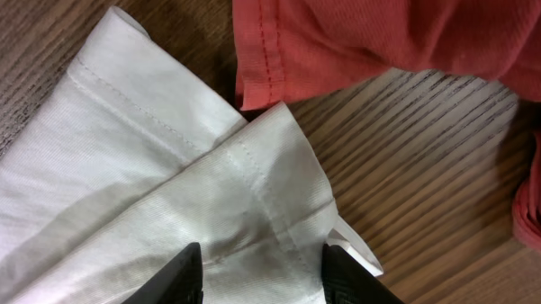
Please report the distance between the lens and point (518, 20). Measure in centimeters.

6

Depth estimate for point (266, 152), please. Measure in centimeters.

10

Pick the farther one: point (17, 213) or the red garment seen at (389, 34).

point (17, 213)

